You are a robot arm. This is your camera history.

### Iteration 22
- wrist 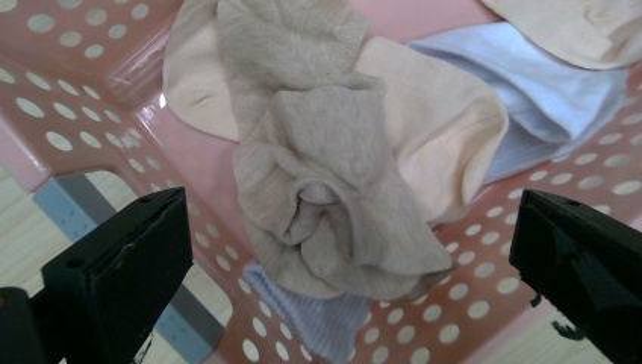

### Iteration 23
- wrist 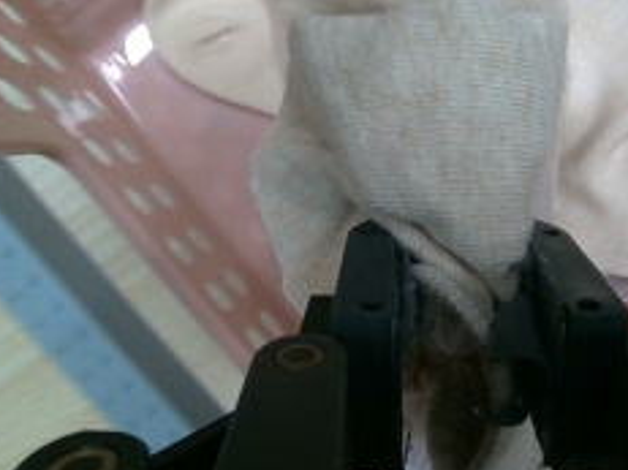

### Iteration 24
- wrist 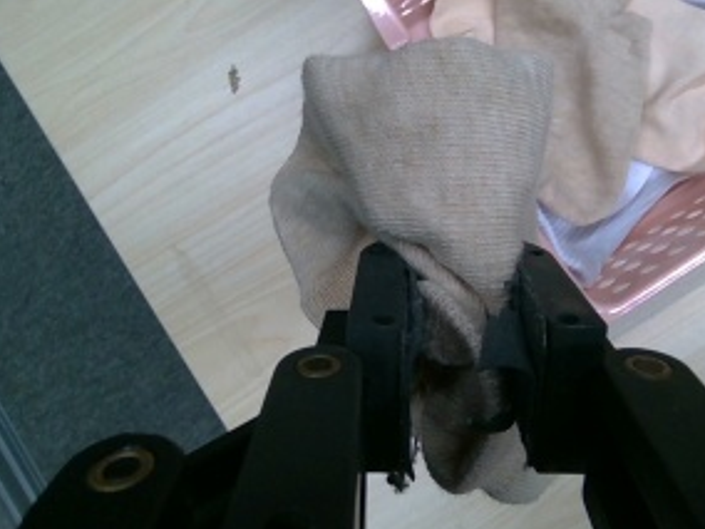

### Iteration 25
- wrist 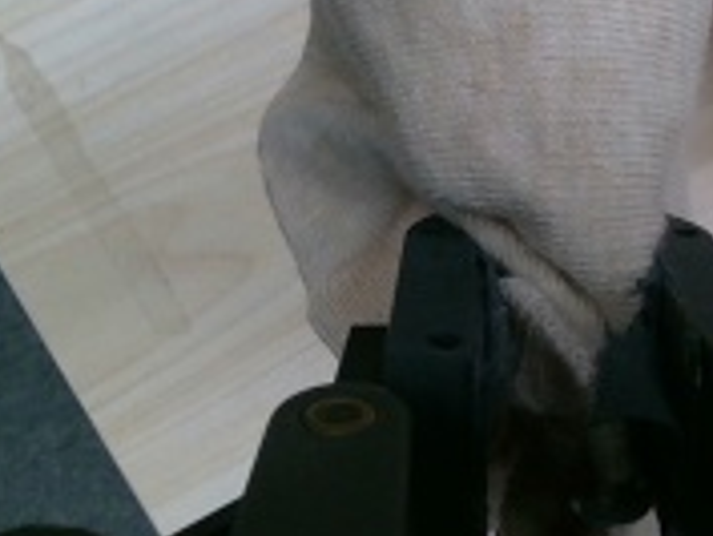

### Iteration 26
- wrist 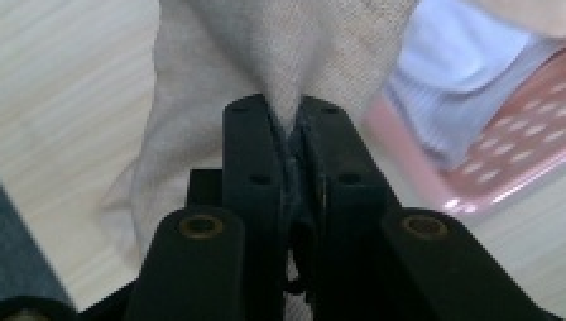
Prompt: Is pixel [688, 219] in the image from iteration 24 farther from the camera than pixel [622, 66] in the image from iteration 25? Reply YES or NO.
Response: YES

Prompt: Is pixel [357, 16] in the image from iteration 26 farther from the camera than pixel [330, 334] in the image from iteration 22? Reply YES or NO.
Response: NO

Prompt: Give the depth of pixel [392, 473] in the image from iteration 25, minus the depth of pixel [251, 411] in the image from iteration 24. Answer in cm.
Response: -26.2 centimetres

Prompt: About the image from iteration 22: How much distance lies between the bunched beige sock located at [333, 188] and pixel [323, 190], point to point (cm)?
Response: 0.5 centimetres

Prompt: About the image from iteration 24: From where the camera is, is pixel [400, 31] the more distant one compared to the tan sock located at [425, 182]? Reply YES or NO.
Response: YES

